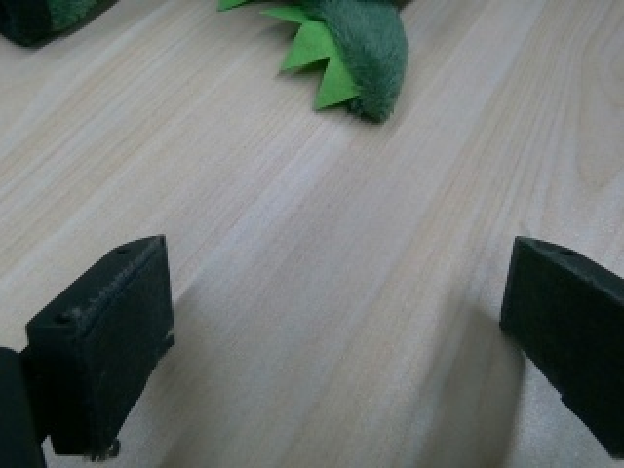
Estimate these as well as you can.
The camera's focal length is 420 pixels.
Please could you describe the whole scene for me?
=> Two dark gripper jaws sit on the left and right, open with nothing between them, over a pale wood-grain surface. At the top edge is part of a fuzzy dark green item with bright green triangular spikes. A bit of another dark green object shows in the top left corner.
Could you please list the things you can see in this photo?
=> Gripper jaws, green plush item, wood-grain surface
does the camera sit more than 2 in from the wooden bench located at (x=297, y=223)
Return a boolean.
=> true
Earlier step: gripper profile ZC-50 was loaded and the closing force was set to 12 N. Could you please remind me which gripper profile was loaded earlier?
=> ZC-50
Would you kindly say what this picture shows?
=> It shows a robot gripper's two dark jaws open above a light wood-grain surface, with part of a green plush item at the top.
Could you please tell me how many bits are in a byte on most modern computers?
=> Eight bits
